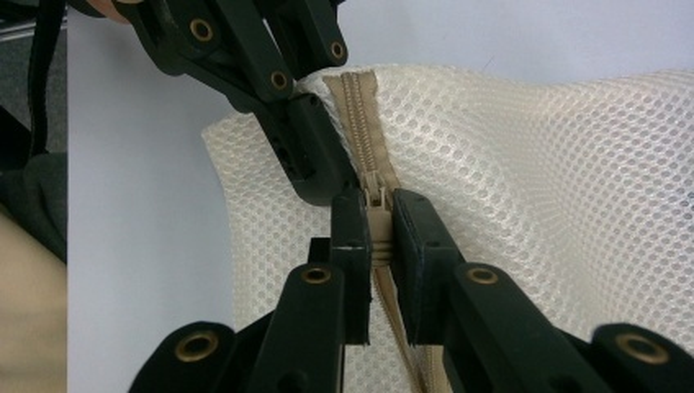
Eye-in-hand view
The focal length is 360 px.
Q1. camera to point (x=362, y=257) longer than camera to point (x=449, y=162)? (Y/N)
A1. N

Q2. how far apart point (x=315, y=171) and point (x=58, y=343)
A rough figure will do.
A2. 19 cm

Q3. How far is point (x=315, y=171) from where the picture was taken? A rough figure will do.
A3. 11 cm

